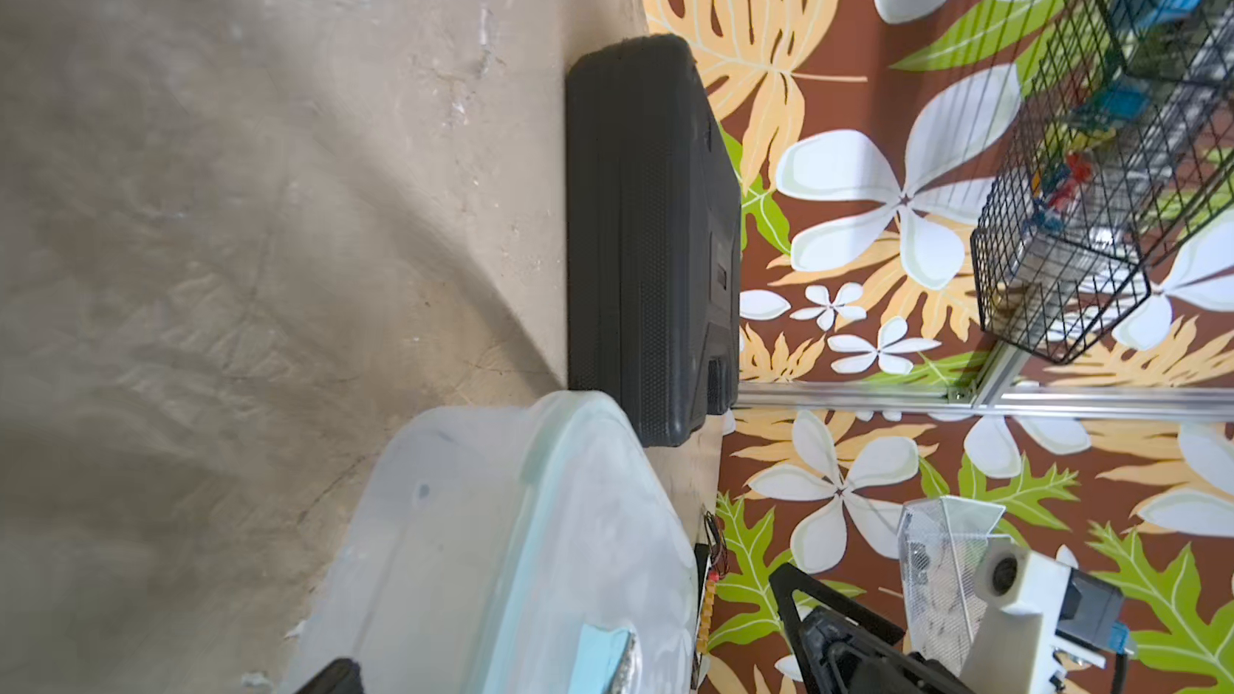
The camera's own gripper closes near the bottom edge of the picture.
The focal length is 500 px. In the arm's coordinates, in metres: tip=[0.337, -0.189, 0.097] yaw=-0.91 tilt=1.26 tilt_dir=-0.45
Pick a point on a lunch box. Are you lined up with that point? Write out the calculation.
Lunch box: at (517, 588)
Going straight down, the gripper lands at: (514, 669)
Error right in the image ≈ 0.002 m
Error up in the image ≈ 0.015 m
Image right, in the arm's axes = (cos(yaw), sin(yaw)) = (cos(-0.91), sin(-0.91)) = (0.614, -0.790)
Image up, in the arm's axes = (-sin(yaw), cos(yaw)) = (0.790, 0.614)
Move = error right · image right + error up · image up = 0.002 · (0.614, -0.790) + 0.015 · (0.790, 0.614) = (0.013, 0.008) m
Target = tip + move = (0.337, -0.189) + (0.013, 0.008) = (0.350, -0.181) m
Length of the move = √(0.013² + 0.008²) = 0.015 m
Lined up (within 0.02 m)? 0.015 < 0.02, so yes
